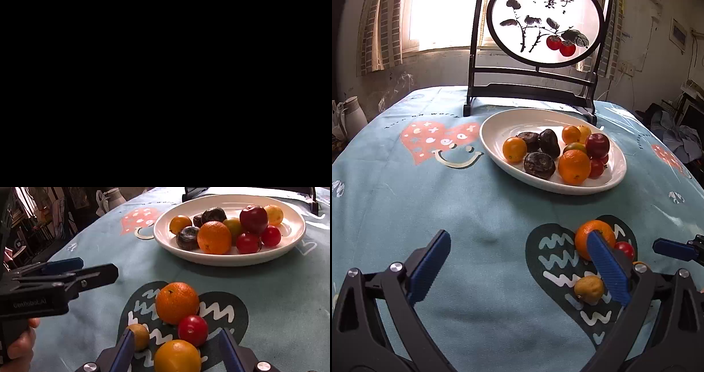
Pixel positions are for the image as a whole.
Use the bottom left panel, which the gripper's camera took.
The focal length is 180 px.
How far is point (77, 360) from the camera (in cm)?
17.2
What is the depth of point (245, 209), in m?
0.208
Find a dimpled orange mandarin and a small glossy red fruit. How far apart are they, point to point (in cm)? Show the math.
Dimpled orange mandarin: pixel (177, 302), depth ≈ 16.5 cm
Small glossy red fruit: pixel (192, 330), depth ≈ 14.7 cm
Offset across the image ≈ 2.5 cm
Depth offset = 16.5 - 14.7 = 1.8 cm
Total distance = sqrt(offset across the image^2 + depth offset^2) = sqrt(2.5^2 + 1.8^2) = 3.1 cm
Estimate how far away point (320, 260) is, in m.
0.191
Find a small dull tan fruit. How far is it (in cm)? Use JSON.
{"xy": [140, 336], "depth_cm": 16.2}
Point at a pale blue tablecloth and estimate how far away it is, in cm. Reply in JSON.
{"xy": [311, 335], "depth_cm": 12.9}
